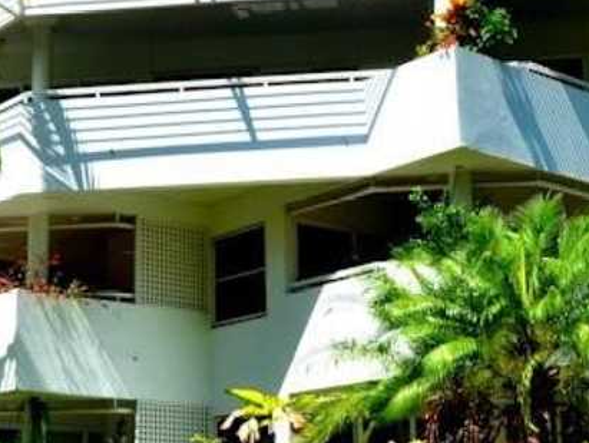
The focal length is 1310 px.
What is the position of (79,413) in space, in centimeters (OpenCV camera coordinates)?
(-356, 319, 2150)

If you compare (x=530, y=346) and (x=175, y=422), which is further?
(x=175, y=422)

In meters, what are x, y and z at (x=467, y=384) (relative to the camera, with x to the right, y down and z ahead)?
(1.94, 1.84, 14.95)

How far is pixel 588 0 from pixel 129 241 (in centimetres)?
890

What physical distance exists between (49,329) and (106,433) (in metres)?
2.89

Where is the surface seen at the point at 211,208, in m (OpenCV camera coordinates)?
(-1.44, -0.22, 22.64)

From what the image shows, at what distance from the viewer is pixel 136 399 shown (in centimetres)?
2103

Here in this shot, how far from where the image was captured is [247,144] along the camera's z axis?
20789mm

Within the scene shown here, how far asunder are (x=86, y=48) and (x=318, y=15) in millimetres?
4392

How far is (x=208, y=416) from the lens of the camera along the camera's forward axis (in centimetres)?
2198

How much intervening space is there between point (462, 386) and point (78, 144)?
28.3ft

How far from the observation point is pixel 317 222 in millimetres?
22277

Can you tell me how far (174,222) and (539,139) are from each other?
20.6 ft

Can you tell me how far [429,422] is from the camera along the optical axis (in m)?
15.8

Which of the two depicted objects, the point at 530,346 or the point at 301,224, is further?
the point at 301,224

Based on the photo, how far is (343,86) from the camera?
2067 centimetres

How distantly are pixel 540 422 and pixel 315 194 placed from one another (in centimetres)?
727

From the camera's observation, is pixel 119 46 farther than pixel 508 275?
Yes

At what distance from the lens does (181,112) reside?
2107cm

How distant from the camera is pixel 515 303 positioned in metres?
14.9

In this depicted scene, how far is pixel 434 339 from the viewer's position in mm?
15056
